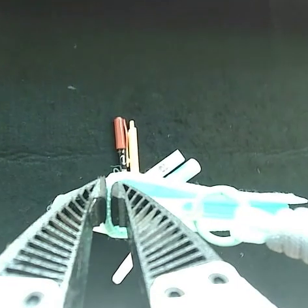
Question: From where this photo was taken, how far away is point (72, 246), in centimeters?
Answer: 9.5 cm

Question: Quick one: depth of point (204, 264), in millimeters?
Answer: 85 mm

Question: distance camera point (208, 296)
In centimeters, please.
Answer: 7.4 cm

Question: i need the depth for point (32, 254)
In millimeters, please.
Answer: 88 mm

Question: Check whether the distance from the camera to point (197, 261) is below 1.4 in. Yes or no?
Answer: no

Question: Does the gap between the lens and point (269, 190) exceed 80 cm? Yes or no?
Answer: no

